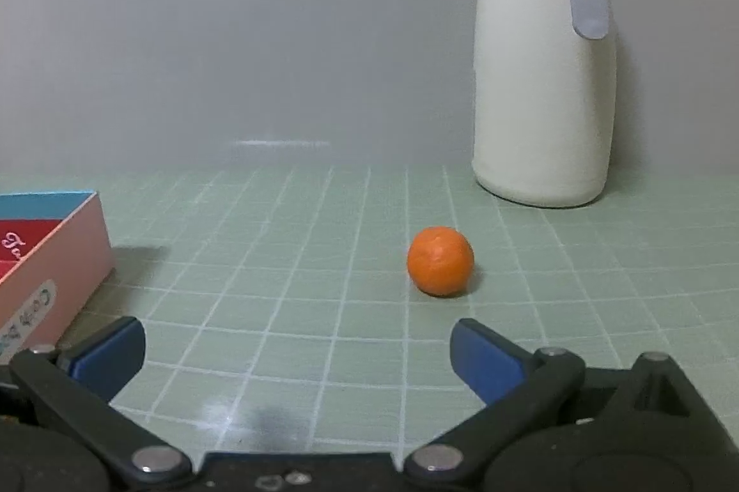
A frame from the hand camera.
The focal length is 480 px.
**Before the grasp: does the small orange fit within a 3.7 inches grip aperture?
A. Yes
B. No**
A

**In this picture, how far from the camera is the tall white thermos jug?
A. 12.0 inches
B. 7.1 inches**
A

